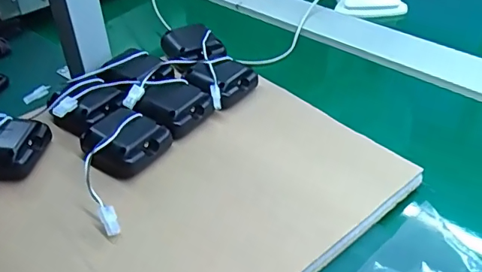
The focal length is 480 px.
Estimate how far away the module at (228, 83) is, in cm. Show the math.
Opposite edges: (197, 63), (241, 99)
Real size ~ 6.5 cm
Size in the image = sqrt((241 - 197)**2 + (99 - 63)**2) = 57 px
Distance = focal length * real size / size in the image = 480 * 6.5 / 57 = 54.7 cm
